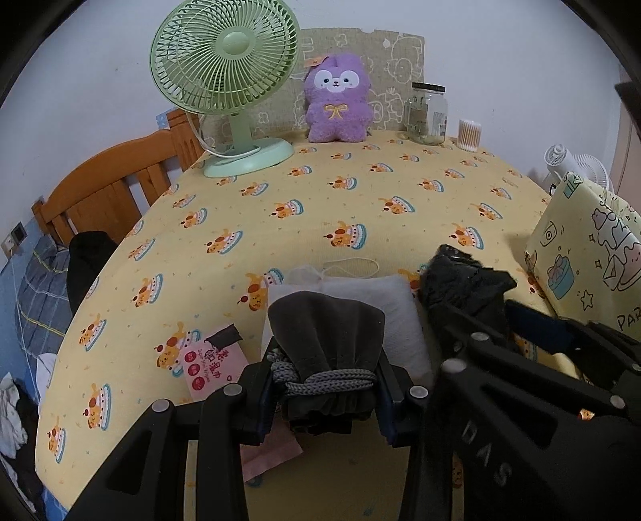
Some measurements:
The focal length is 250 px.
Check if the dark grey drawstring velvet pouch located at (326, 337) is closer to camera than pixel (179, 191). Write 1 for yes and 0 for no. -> 1
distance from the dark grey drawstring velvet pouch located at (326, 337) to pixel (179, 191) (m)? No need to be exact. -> 0.39 m
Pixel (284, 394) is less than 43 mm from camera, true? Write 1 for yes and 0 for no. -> 0
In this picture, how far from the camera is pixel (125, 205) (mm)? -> 574 mm
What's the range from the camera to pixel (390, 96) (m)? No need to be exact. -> 0.46 m
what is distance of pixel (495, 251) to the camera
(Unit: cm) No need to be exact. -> 19 cm
